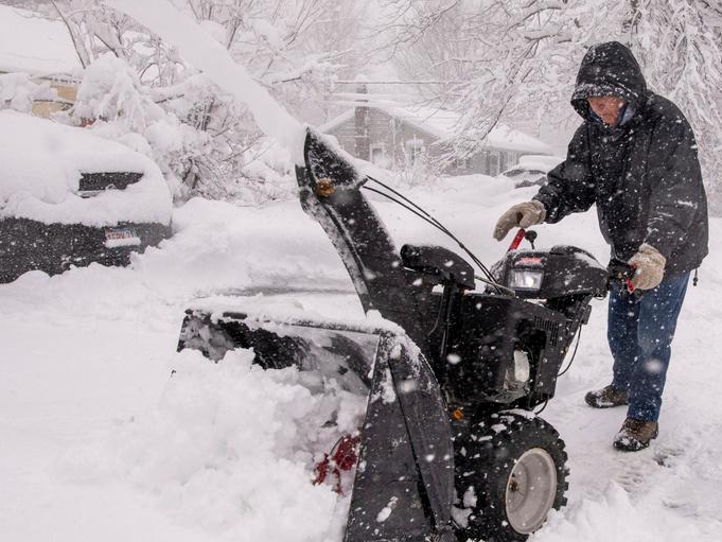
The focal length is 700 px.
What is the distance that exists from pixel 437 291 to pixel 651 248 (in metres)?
1.08

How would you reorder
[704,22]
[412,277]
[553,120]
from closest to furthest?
[412,277]
[704,22]
[553,120]

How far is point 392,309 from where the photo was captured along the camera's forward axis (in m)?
2.30

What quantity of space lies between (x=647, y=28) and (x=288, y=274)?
5.89 m

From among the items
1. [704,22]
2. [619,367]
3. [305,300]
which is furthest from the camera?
[704,22]

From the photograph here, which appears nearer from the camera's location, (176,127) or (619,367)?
(619,367)

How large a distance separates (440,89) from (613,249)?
10783mm

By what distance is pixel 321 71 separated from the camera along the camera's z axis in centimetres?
1255

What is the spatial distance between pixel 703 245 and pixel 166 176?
867 centimetres

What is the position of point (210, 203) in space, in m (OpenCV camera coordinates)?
(-2.04, -0.92, 9.82)

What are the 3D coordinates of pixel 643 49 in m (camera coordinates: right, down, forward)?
(3.99, -3.14, 9.76)

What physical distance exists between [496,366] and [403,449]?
1.83ft

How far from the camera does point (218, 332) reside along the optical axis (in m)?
2.61

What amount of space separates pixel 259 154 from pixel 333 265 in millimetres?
4720

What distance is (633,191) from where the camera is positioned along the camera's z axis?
354cm

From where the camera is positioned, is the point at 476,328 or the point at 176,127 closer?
the point at 476,328

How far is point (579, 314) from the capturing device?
9.40 ft

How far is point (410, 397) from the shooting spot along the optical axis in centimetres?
208

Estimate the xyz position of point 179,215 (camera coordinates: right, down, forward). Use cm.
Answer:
(-224, -68, 899)

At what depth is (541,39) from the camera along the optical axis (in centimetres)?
1157

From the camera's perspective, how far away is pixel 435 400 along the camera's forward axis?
2.18 m

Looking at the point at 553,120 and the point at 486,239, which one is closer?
the point at 486,239

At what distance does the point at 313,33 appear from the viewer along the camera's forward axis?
1641 centimetres
